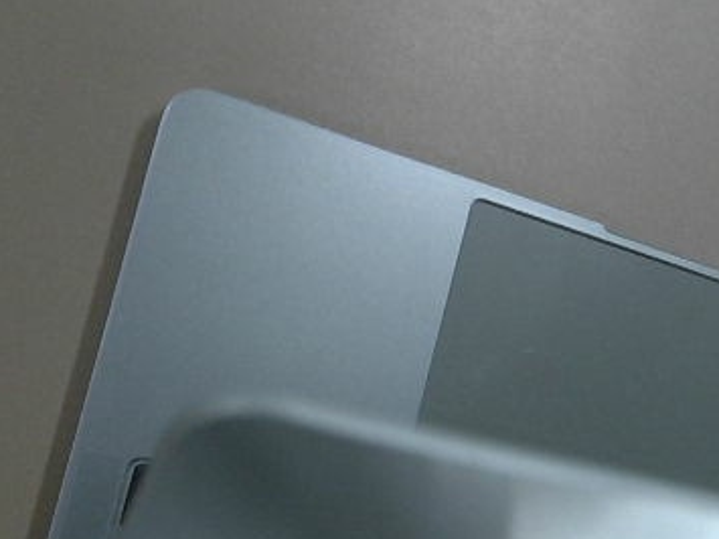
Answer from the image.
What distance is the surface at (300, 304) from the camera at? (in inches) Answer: 9.6
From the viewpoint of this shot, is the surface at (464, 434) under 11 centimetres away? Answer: Nope.
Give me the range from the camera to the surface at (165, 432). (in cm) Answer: 23.3
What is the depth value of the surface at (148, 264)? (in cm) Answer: 23.4
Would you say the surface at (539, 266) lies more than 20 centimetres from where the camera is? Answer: Yep.
